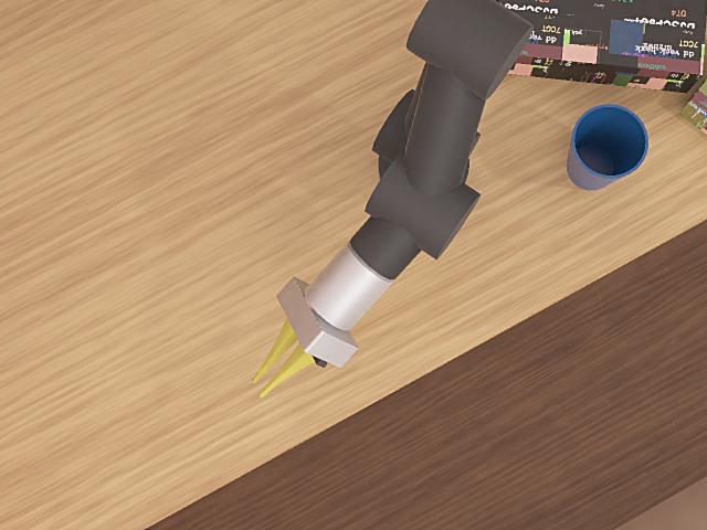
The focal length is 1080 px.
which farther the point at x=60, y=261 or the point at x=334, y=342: the point at x=60, y=261
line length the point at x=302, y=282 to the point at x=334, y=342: 8.1 centimetres
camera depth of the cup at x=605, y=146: 113.7 centimetres
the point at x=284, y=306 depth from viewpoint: 101.4 centimetres
